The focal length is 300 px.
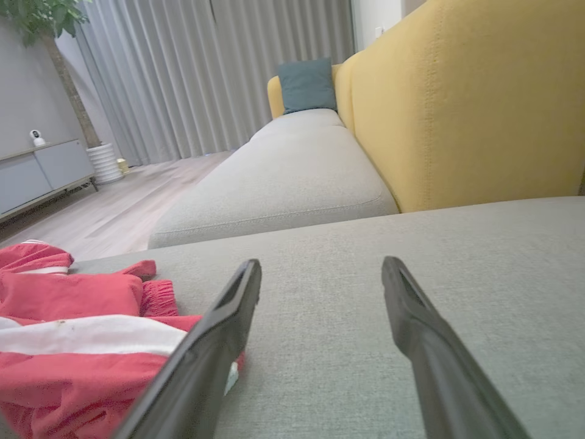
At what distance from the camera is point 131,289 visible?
254mm

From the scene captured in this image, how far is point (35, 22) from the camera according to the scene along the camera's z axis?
2.718 meters

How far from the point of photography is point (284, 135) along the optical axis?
55.59 inches

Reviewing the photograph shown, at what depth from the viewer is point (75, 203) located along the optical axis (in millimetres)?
2684

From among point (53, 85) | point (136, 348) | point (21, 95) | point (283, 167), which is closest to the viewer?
point (136, 348)

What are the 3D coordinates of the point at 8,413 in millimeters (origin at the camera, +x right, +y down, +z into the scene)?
(-180, 122, 184)

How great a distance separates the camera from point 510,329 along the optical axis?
193 millimetres

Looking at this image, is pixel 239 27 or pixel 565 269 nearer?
pixel 565 269

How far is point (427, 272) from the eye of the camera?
0.268 metres

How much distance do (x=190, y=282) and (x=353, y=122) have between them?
1.425 meters

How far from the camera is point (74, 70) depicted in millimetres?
3364

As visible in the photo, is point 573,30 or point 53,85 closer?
point 573,30

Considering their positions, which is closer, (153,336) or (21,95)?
(153,336)

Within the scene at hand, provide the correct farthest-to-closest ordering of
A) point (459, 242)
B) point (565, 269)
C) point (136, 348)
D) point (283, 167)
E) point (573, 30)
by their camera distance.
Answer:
point (283, 167), point (573, 30), point (459, 242), point (565, 269), point (136, 348)

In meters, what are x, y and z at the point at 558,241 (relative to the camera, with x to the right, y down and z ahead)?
(0.271, 0.021, 0.279)

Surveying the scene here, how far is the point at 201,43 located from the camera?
345.0cm

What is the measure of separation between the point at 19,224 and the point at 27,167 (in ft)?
1.457

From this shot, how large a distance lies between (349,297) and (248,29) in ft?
12.424

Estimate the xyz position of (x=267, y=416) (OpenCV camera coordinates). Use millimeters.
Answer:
(-16, 121, 176)

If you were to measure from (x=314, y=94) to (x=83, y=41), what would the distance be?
2.770 m

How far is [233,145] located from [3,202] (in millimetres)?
2238

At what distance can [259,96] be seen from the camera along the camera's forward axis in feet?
11.835

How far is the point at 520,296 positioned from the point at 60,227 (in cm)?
254.6
